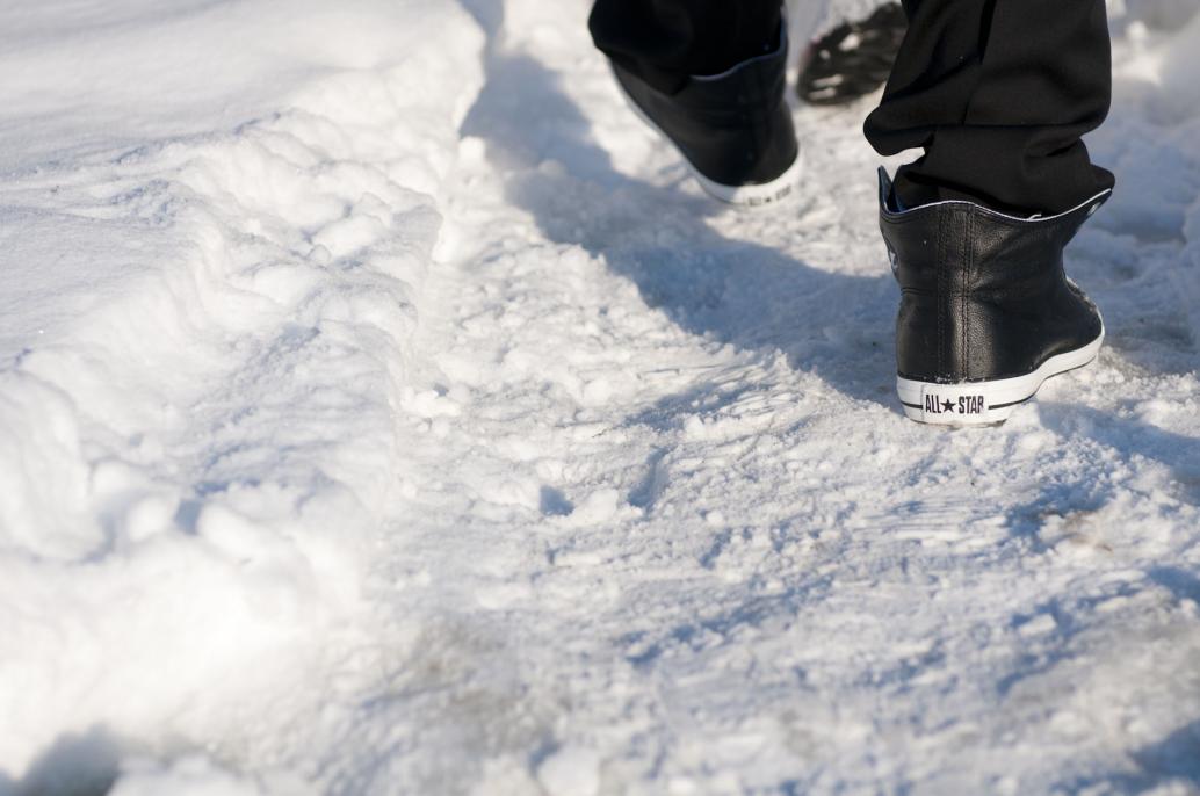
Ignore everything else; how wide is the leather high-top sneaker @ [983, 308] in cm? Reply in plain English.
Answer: roughly 12.2 cm
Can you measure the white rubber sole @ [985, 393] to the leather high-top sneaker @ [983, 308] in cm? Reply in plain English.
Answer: Just about 5.6 cm.
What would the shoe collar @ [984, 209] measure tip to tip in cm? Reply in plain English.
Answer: Probably 14.1 cm.
